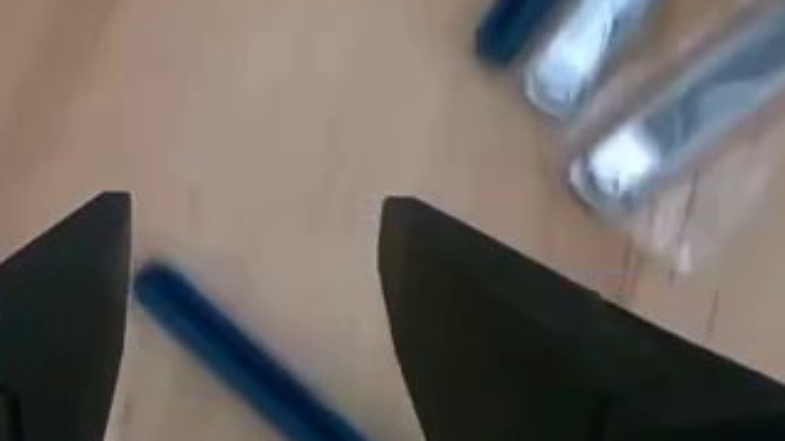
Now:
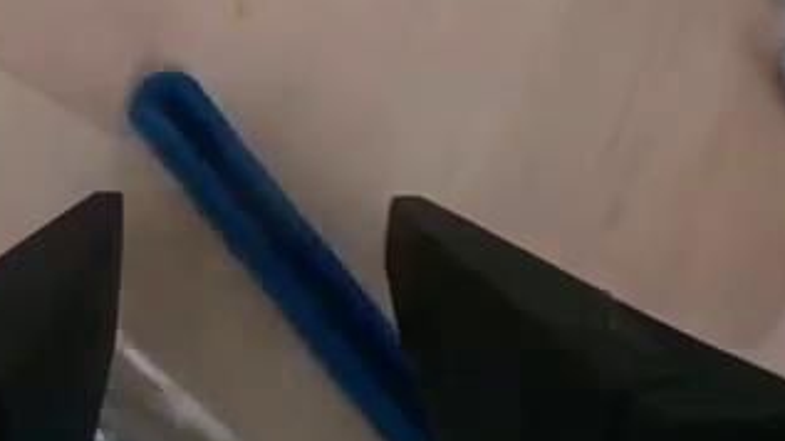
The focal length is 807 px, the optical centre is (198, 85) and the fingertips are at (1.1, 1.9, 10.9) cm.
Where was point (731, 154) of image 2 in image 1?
[548, 247]
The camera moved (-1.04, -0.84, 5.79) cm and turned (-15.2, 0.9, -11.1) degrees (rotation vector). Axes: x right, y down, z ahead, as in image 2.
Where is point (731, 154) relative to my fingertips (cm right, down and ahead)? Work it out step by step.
Match in image 1: (548, 247)
Lens distortion: small
With the camera's turn undone = (548, 247) rotated by (15.2, -0.9, 11.1) degrees = (508, 92)
Shift in x = 508 - 731 = -223 px
Pixels from centre = 508 - 198 = 310 px
Depth = (focal length * move right - pixels from centre * move ahead) / shift = (807 * (-1.04) - 310 * 5.79) / (-223) = (-839.28 - 1794.9) / (-223) = -2634.18 / (-223) = 11.8 cm
Right of the camera = (x - centre x) * depth / focal length = (731 - 198) * 11.8 / 807 = 7.8 cm
Down from the camera = (y - centre y) * depth / focal length = (154 - 85) * 11.8 / 807 = 1.0 cm
From the fingertips = (right, down, depth) - fingertips = (7.8, 1.0, 11.8) - (1.1, 1.9, 10.9) = (6.7, -0.9, 0.9) cm
Between the fingers? no
